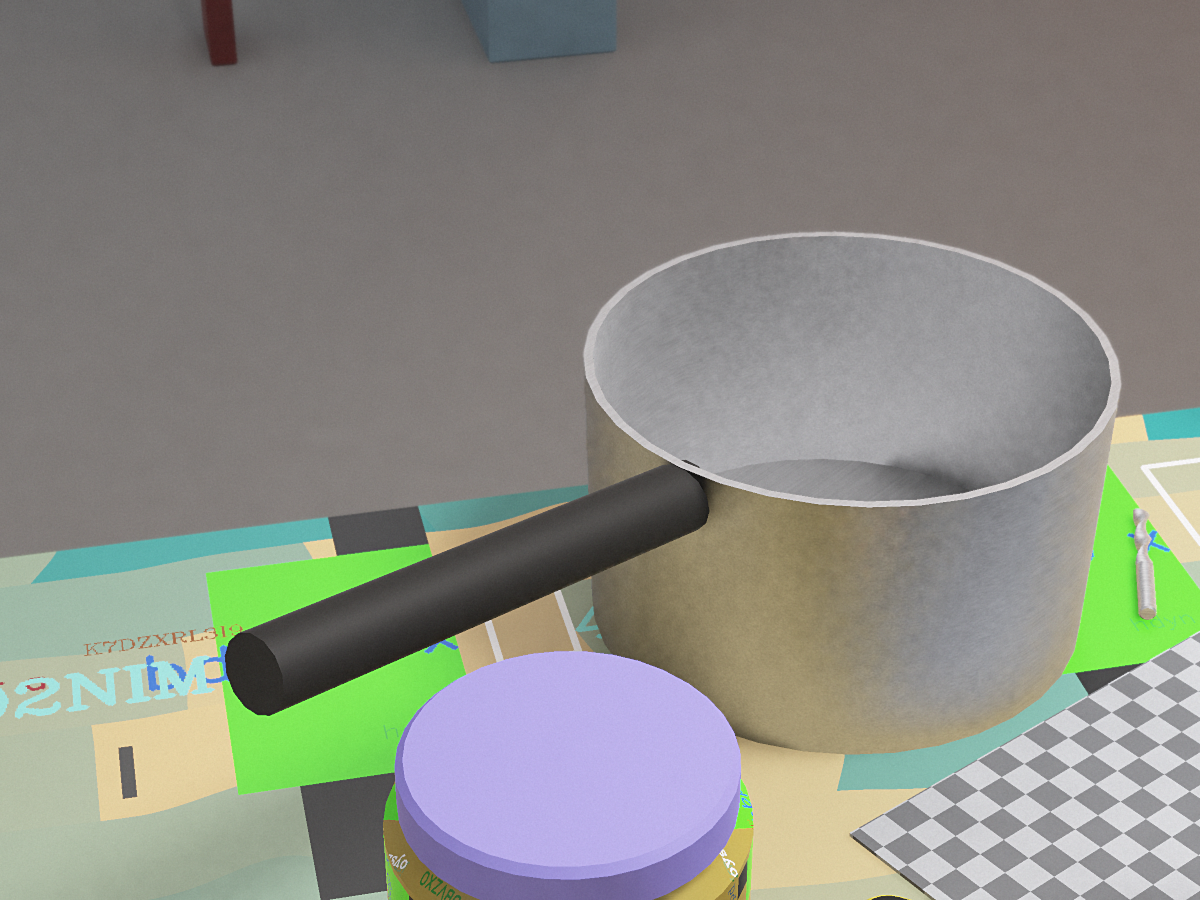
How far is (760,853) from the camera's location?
704 millimetres

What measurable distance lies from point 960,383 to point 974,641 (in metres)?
0.14

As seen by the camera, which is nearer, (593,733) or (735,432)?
(593,733)

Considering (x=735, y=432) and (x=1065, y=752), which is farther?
(x=735, y=432)

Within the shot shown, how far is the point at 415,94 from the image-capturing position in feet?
9.96

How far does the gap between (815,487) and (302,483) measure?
4.840 ft

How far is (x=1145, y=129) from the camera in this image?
116.06 inches

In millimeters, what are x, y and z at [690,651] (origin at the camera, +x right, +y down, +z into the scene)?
(28, 63, 741)

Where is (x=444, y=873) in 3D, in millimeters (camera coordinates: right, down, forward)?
(-36, 97, 547)

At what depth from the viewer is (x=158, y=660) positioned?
0.78 metres

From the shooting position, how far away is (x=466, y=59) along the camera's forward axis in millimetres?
3127

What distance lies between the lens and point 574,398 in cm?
241.8

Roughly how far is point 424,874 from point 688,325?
1.035ft

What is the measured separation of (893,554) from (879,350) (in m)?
0.17

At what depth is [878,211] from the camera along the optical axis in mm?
2764

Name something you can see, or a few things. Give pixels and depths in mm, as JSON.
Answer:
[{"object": "pot", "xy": [779, 572], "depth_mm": 707}]

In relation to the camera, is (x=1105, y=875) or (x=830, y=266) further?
(x=830, y=266)

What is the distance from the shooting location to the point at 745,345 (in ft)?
2.77
